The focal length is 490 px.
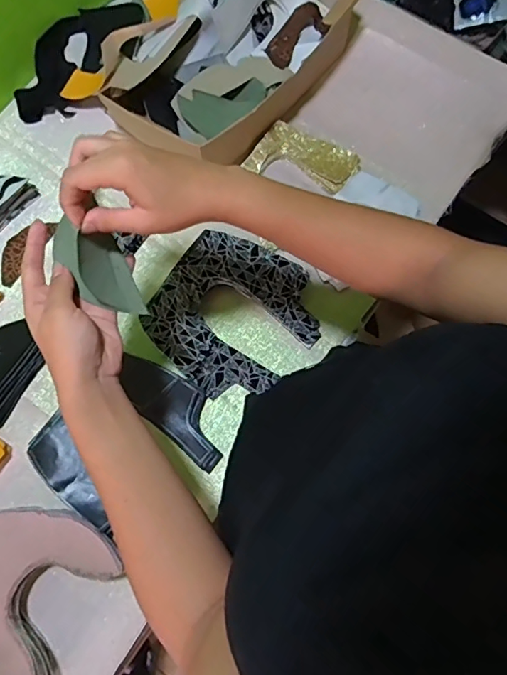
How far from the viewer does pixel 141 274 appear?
63.9 cm

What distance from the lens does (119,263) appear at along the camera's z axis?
408 mm

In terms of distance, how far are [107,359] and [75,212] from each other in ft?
0.370

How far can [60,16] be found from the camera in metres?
0.688

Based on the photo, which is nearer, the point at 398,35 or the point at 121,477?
the point at 121,477

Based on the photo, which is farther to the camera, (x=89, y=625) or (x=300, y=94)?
(x=300, y=94)

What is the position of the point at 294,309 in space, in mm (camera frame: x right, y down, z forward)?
(50, -36, 617)

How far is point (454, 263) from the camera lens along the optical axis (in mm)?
363

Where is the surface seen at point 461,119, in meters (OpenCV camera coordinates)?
(0.298, -0.314, 0.705)

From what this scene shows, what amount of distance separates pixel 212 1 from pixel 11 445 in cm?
63.1

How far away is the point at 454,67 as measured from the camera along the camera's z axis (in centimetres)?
71.2

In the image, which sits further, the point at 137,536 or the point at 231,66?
the point at 231,66

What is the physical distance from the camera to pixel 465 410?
37.8cm

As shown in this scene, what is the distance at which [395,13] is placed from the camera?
28.28 inches

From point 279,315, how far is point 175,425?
0.602 ft

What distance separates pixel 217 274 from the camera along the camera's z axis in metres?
0.620

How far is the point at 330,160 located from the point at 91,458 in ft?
1.657

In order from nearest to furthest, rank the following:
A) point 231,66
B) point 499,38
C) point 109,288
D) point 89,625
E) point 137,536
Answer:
point 137,536 → point 109,288 → point 89,625 → point 231,66 → point 499,38

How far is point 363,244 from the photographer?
0.384 metres

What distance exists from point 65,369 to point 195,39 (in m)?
0.550

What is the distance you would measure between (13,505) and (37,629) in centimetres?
13.6

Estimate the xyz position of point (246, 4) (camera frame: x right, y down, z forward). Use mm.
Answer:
(-10, -454, 649)

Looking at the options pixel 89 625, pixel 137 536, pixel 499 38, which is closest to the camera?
pixel 137 536
